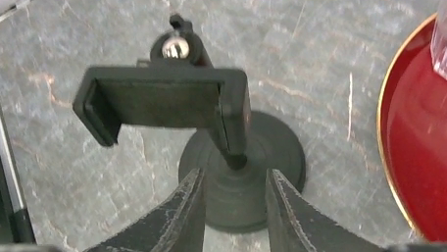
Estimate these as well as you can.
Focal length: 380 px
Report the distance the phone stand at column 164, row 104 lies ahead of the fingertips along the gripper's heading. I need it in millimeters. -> 38 millimeters.
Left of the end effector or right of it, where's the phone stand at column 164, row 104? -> Left, I think.
